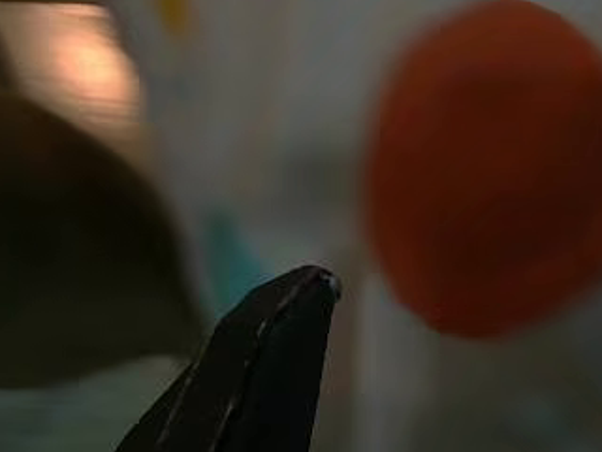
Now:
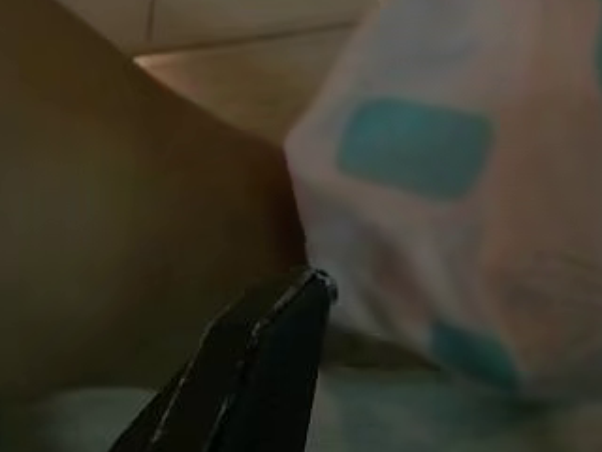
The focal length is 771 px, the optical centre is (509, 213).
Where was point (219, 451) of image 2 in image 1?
on the gripper
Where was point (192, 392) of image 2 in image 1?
on the gripper
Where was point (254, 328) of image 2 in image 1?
on the gripper
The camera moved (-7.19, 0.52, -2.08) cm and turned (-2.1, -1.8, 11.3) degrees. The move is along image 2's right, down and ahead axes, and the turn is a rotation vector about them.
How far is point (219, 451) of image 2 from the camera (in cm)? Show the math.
In image 1: it moves with the camera, so can't triangulate
Estimated depth ~ 7.1 cm
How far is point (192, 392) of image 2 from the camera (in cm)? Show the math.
In image 1: it moves with the camera, so can't triangulate
Estimated depth ~ 7.7 cm
